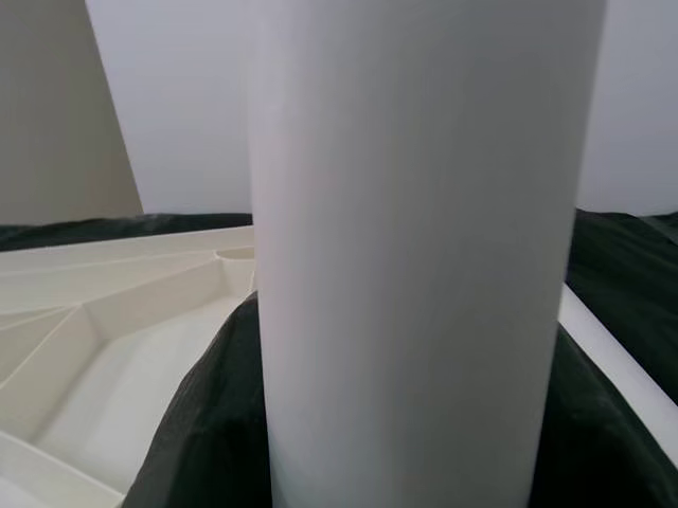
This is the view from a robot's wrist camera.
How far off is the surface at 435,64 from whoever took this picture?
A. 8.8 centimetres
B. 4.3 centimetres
B
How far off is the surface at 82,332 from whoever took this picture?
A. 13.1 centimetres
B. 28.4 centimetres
B
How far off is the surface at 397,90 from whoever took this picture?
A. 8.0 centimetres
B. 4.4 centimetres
B
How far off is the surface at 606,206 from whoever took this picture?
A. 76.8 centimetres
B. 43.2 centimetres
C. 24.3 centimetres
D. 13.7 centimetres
B
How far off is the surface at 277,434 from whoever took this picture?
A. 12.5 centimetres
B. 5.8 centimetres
B
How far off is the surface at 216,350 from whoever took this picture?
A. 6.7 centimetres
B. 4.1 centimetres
A
